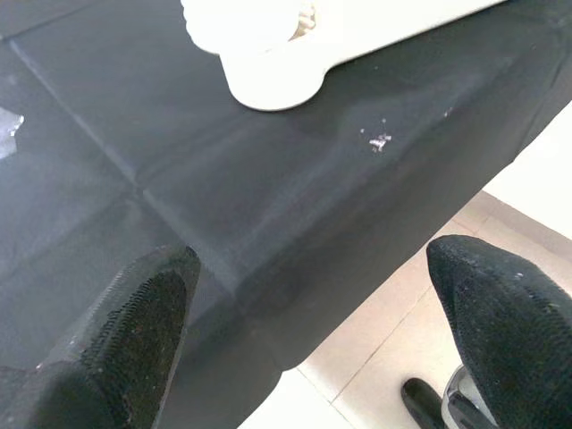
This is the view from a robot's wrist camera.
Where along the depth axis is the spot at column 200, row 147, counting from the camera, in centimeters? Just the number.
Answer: 22.4
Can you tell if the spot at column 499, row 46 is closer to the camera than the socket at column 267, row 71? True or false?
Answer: False.
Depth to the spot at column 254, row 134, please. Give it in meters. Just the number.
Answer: 0.227
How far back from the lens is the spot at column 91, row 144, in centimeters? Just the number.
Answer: 23.1
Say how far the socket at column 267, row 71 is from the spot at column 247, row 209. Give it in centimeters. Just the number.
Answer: 8.0
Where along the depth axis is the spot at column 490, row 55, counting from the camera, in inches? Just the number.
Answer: 10.0
